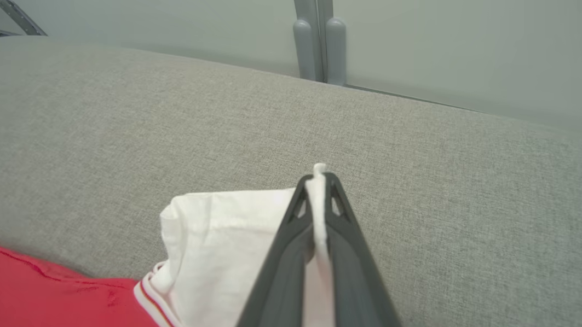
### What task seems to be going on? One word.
Folding

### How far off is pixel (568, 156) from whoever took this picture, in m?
0.197

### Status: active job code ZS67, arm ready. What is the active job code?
The active job code is ZS67.

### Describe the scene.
A dark gripper is holding or touching a white cloth on a grey, fabric-like surface. Red fabric joins the white cloth at the lower left, with red stripes near where they meet. A pale panel and grey upright parts are at the back.

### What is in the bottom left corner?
It is a piece of red fabric.

